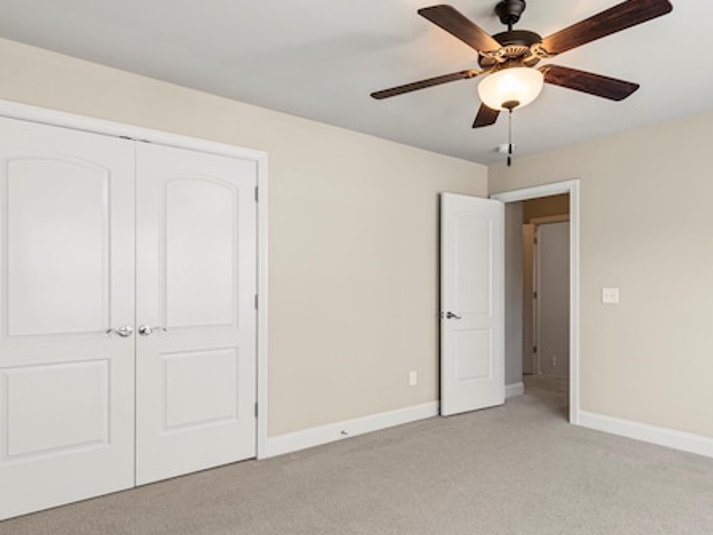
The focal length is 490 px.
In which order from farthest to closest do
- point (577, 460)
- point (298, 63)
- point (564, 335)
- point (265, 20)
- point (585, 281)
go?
point (564, 335) > point (585, 281) > point (577, 460) > point (298, 63) > point (265, 20)

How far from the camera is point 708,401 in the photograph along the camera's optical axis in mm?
3422

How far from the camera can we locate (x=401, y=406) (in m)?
4.24

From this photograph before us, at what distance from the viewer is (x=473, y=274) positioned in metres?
4.70

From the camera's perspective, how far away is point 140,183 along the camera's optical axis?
9.80ft

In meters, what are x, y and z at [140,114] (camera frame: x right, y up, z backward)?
(-1.30, 0.92, -3.01)

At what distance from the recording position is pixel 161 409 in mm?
3037

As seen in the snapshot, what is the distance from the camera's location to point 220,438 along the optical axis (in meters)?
3.25

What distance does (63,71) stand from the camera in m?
2.76

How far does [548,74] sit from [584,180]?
2.22 metres

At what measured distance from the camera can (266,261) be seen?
346cm

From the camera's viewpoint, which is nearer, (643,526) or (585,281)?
(643,526)

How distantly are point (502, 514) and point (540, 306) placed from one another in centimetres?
458

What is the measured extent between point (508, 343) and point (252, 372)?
9.85 feet

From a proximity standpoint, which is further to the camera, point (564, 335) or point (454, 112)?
point (564, 335)

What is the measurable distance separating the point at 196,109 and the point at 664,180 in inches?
136

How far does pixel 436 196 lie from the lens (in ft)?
15.1

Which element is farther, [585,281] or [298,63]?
[585,281]

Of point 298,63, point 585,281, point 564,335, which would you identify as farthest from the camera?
point 564,335

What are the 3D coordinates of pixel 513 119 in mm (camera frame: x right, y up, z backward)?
(1165, 1092, -3626)

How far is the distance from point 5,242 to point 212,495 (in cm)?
176

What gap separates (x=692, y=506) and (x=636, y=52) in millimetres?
2477

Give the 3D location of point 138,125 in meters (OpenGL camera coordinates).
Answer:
(-1.30, 0.85, -3.00)
